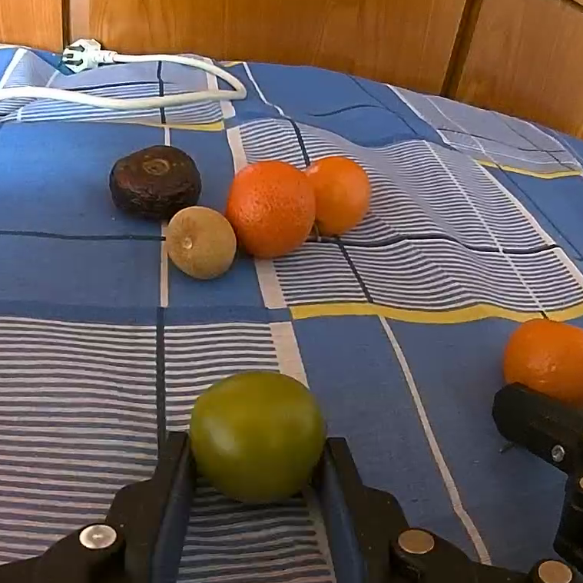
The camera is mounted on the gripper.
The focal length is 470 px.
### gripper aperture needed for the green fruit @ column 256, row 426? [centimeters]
Maybe 3 centimeters.

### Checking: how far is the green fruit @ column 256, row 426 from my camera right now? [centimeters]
10 centimeters from the camera.

